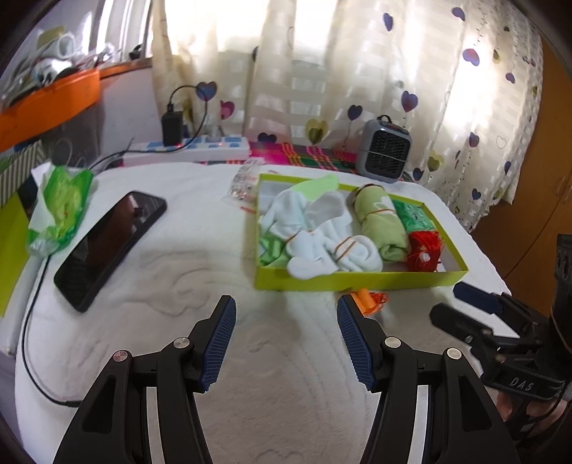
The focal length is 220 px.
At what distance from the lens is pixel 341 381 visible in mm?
147

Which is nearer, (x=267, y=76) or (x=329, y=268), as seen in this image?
(x=329, y=268)

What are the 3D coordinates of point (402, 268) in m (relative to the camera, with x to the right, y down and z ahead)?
(0.143, 0.031, 0.243)

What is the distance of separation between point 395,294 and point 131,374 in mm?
241

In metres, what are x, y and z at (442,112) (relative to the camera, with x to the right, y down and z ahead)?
(0.427, -0.354, 0.404)

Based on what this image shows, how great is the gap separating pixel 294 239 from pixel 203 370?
0.136 meters

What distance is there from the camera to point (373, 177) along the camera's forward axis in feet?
1.440

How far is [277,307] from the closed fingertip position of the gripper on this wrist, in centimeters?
6.0

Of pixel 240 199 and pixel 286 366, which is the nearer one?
pixel 286 366

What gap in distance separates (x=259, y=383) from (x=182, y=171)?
12.33 inches

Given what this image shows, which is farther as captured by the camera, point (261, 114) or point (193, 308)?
point (261, 114)

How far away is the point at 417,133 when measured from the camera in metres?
0.494

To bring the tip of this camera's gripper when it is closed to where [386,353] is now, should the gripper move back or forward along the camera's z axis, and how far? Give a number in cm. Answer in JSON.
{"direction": "back", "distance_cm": 6.2}

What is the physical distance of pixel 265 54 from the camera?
1.004 ft

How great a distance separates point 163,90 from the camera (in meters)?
0.314

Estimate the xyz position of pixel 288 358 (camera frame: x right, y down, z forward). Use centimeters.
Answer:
(0.2, 9.1, 15.5)

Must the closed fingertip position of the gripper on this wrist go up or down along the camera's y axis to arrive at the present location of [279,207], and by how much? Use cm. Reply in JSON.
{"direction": "up", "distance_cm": 6.6}

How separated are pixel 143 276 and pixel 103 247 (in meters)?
0.062

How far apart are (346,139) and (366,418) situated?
0.569 meters

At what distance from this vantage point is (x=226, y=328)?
0.098m

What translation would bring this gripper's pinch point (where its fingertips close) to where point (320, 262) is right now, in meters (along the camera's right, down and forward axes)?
(0.029, -0.018, 0.049)

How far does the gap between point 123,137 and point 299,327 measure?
0.540 metres

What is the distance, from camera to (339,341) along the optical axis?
0.172 metres

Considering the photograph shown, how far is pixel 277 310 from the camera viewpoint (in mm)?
184

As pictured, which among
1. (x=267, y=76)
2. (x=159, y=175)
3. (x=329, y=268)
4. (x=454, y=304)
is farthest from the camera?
(x=267, y=76)

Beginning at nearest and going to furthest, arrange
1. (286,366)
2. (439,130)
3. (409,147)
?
(286,366) → (409,147) → (439,130)

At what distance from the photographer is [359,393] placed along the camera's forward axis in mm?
140
